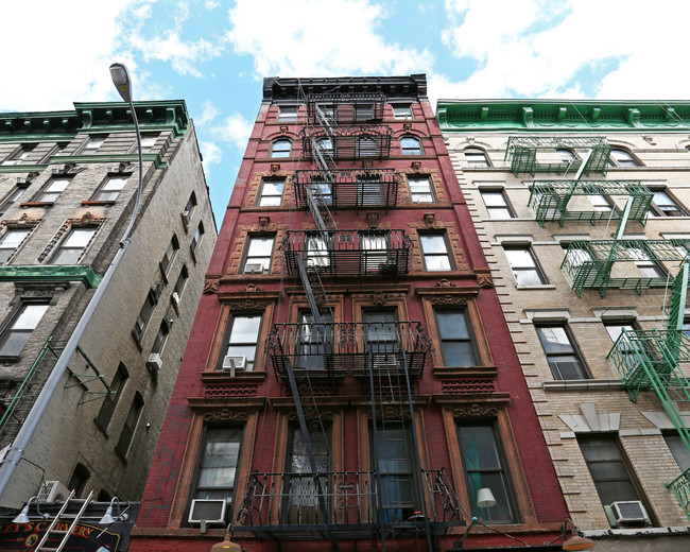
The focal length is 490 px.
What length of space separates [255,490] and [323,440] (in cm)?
193

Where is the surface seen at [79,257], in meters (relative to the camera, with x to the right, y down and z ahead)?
(-8.92, -0.62, 16.31)

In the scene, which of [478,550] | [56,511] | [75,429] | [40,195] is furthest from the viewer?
[40,195]

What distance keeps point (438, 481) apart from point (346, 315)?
17.3 ft

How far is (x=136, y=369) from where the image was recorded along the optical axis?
17.2 m

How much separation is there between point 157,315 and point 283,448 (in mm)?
10434

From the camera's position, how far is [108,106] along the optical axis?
23781mm

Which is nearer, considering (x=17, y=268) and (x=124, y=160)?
(x=17, y=268)

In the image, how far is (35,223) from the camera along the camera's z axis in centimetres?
1789

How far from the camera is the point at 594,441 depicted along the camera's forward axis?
37.2ft

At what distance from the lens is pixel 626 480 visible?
10.7m

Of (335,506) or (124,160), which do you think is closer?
(335,506)

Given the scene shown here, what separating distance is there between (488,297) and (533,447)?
4.69 m

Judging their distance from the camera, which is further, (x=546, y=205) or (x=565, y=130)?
(x=565, y=130)

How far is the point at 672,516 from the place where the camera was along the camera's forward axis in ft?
32.3

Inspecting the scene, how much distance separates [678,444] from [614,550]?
11.3 ft

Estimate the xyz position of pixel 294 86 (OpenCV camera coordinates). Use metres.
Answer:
(-2.67, -10.04, 25.78)

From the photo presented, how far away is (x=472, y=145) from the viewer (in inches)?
864

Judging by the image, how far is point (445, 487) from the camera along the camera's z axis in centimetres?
997

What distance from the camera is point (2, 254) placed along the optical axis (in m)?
16.8

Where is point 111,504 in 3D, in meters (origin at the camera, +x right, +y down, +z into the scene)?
(-4.90, 4.81, 10.23)

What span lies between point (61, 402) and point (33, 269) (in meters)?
5.04

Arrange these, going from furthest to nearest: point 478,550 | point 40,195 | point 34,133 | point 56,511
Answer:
1. point 34,133
2. point 40,195
3. point 56,511
4. point 478,550
